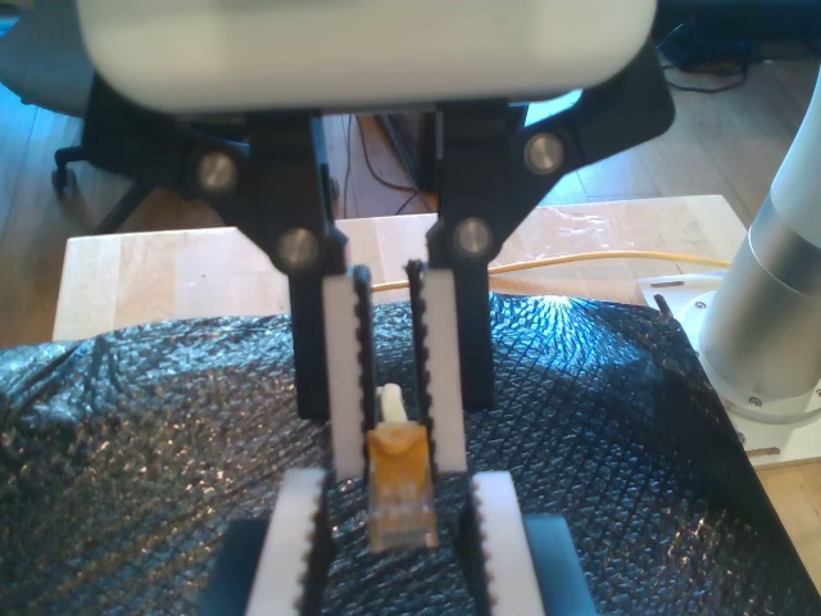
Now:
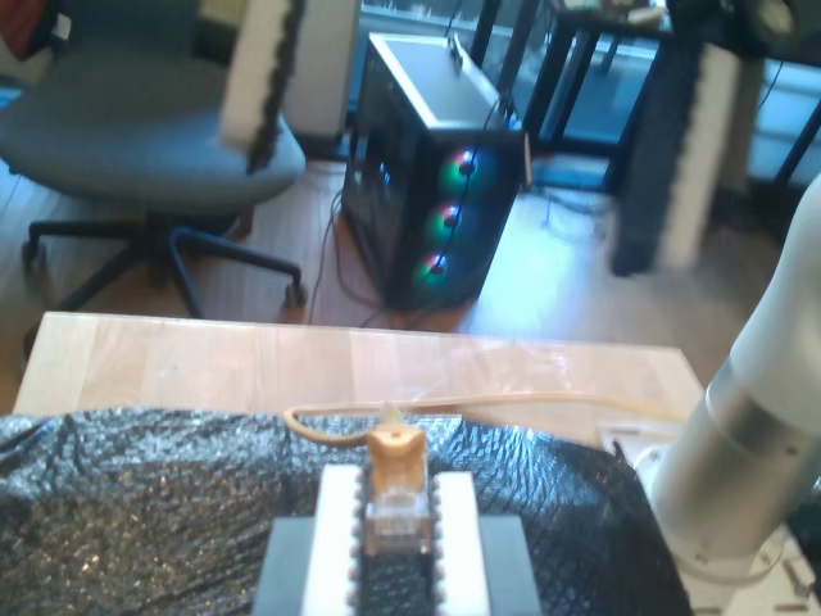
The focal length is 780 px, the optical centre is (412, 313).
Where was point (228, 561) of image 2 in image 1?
[273, 457]
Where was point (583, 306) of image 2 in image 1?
[623, 161]
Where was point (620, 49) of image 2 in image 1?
out of view
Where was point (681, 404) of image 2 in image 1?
[725, 249]
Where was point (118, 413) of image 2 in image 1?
[148, 329]
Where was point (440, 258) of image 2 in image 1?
hidden
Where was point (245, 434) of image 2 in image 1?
[275, 334]
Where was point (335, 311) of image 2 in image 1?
[368, 201]
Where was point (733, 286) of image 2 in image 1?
[781, 119]
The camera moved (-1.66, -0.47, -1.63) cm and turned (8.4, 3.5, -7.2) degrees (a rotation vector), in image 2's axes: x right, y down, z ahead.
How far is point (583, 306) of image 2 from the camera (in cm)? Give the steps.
In image 1: (623, 161)
Lens distortion: small
Without the rotation = (623, 161) rotated by (-8.4, -3.5, 7.2) degrees = (580, 302)
Shift in y = 302 - 306 = -4 px, too small to triangulate
Estimated depth ~ 217.9 cm
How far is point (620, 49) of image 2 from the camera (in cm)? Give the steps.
In image 1: out of view, so can't triangulate
Estimated depth ~ 273.7 cm
